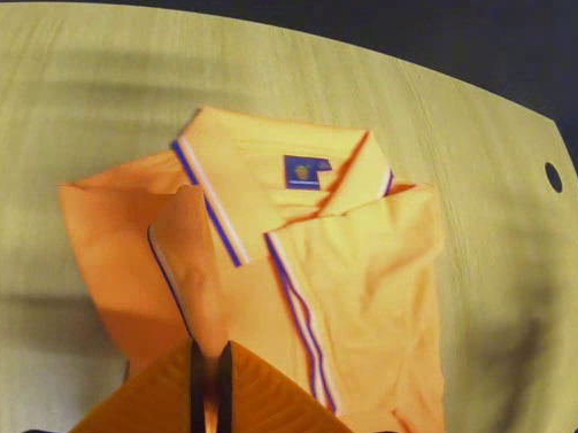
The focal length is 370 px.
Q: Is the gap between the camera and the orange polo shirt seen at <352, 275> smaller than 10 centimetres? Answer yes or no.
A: No
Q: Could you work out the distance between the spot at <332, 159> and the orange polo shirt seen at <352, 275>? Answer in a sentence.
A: As the crow flies, the spot at <332, 159> to the orange polo shirt seen at <352, 275> is 0.102 metres.
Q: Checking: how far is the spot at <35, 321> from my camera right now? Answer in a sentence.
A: The estimated depth of the spot at <35, 321> from the camera is 0.168 metres.
